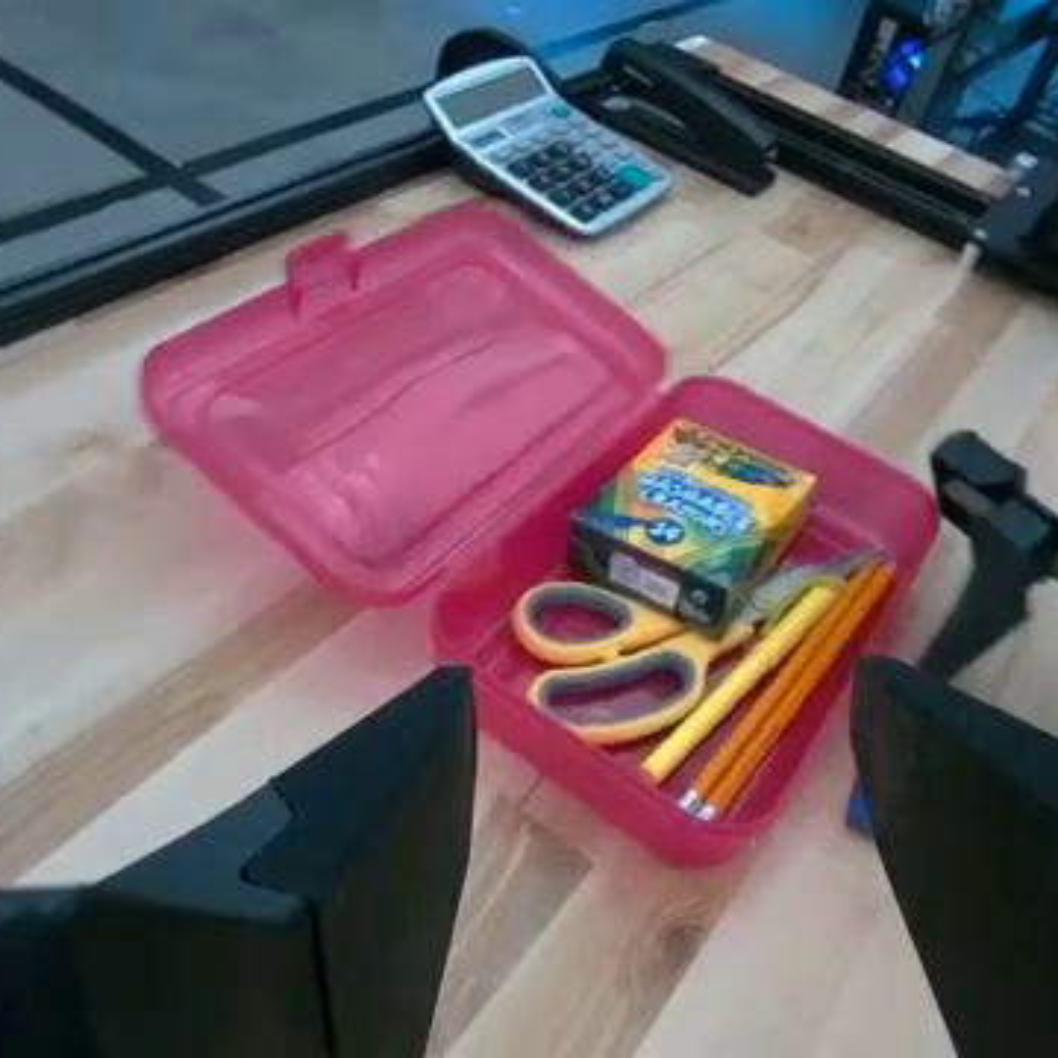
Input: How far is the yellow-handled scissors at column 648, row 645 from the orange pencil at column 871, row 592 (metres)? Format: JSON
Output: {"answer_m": 0.111}
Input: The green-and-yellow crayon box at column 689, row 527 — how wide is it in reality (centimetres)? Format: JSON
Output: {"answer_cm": 7.7}
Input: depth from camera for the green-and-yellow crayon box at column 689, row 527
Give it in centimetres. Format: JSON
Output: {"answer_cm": 38.8}
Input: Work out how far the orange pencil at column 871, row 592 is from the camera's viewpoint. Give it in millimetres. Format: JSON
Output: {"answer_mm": 421}
